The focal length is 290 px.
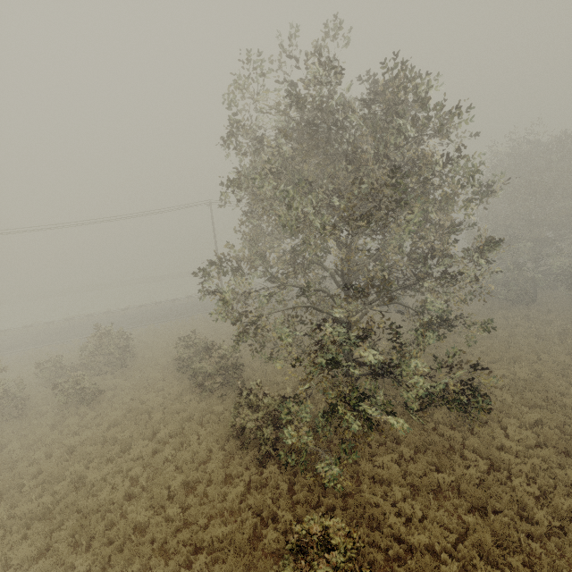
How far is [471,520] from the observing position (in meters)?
8.43

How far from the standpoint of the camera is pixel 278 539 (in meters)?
8.59

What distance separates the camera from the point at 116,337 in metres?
21.1

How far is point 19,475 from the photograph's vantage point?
12.2m

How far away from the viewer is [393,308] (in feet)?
92.5

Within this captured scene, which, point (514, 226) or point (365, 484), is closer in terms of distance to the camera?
point (365, 484)

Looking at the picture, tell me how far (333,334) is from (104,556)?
9.49 m

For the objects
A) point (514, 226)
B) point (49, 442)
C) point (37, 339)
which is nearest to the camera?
point (49, 442)

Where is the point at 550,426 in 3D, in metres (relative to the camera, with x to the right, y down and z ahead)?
(10.86, 5.77, 11.72)

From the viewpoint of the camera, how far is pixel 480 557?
7.81 metres

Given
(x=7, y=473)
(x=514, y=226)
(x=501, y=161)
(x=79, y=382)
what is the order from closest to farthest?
1. (x=7, y=473)
2. (x=79, y=382)
3. (x=501, y=161)
4. (x=514, y=226)

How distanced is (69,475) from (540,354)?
82.4 ft

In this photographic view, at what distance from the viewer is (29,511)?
10.2 m

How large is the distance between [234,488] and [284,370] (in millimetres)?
8928

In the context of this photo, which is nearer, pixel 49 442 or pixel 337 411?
pixel 337 411

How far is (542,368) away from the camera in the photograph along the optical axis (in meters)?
15.4

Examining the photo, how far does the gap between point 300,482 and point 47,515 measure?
9.09 meters

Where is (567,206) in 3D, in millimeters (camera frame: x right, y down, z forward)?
(23308, -6612, 23641)

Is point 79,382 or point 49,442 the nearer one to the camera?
point 49,442

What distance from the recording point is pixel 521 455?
34.7 feet

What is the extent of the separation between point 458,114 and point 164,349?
951 inches

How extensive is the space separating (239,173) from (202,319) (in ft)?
79.9

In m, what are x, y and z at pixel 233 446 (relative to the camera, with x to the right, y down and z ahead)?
(-2.19, 6.73, 12.00)
